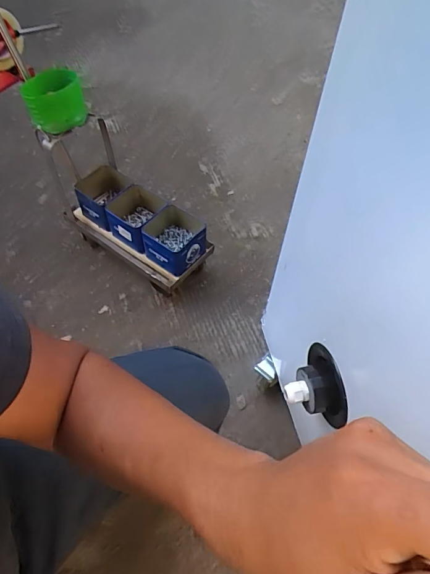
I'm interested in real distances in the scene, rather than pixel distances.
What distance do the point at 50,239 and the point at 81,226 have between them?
0.13 m

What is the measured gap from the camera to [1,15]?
2.638ft

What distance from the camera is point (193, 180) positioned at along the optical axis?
1.29 meters

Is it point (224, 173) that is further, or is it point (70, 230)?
point (224, 173)

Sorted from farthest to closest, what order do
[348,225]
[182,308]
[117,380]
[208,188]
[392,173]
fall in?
[208,188] → [182,308] → [348,225] → [392,173] → [117,380]

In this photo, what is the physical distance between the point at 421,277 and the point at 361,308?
0.11 m

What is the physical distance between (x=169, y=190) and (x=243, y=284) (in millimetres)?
395

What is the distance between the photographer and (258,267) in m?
1.08

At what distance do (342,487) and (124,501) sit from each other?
0.73 metres

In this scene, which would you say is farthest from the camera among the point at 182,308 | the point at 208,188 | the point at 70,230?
the point at 208,188

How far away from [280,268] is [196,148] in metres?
0.84

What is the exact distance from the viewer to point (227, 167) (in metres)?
1.34

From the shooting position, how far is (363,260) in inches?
25.64

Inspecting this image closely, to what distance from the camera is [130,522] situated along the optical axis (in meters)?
0.74

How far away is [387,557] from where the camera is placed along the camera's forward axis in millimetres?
130

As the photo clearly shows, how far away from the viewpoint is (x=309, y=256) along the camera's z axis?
653mm

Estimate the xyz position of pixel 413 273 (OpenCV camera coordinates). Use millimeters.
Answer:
(322, -23, 645)

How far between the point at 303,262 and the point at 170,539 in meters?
0.56

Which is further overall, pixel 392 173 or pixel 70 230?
pixel 70 230

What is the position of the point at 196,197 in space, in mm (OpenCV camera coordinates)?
(-57, -274, 1210)

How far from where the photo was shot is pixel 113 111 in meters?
1.42

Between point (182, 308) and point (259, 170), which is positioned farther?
point (259, 170)

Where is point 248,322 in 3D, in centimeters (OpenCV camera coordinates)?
(8.4, 8.8, 98.7)
